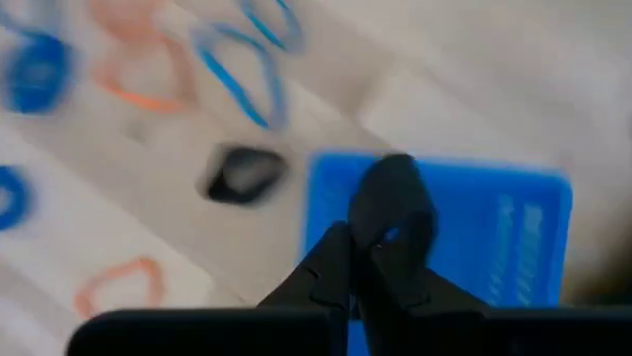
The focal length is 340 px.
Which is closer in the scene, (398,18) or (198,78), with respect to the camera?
(398,18)

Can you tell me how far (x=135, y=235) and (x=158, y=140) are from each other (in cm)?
7.0

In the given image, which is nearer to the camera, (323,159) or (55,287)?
(323,159)

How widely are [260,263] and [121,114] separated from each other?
0.141 meters

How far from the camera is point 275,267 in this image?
0.747 ft

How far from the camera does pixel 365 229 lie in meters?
0.093

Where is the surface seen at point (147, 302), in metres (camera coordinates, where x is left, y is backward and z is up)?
(0.122, -0.246, -0.090)

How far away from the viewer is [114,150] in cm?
24.2

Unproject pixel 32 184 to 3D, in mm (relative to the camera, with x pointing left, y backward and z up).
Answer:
(211, -256, -5)

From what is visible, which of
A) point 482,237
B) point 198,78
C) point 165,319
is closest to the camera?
point 165,319

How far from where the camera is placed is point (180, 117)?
23.2 centimetres

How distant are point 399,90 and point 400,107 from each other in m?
0.010

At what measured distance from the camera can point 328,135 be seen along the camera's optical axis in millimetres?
215

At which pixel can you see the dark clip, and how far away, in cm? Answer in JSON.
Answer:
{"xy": [243, 173], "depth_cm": 22.4}

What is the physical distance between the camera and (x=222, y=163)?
228 mm

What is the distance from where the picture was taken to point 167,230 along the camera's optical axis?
0.239 metres

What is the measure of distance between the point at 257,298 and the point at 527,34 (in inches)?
9.19

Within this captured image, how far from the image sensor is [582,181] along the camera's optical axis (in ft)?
0.628
